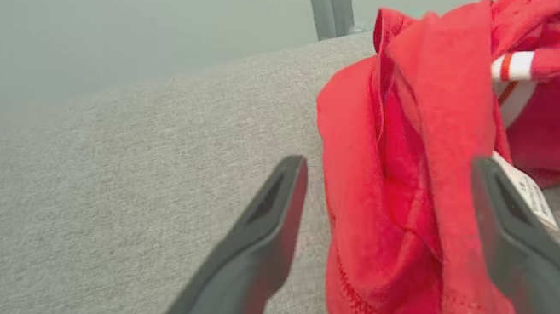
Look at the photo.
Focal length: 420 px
<question>depth from camera for the spot at (371, 64)
In m, please. Digits only.</question>
<answer>0.231</answer>
<question>I'd like the distance from the camera to the spot at (424, 234). In m, please. Digits only.</question>
<answer>0.149</answer>
<question>The spot at (343, 215) or the spot at (41, 183): which one is nearer the camera?</question>
<answer>spot at (343, 215)</answer>
<question>How far away does the spot at (441, 210) sit from the point where this was shot, in m? Digits only.</question>
<answer>0.124</answer>
<question>How far is the spot at (361, 30) from where the picture was taken, in m? Digits only.</question>
<answer>0.711</answer>
<question>Quick one: depth of the spot at (331, 210), in m? Digits only.</question>
<answer>0.192</answer>
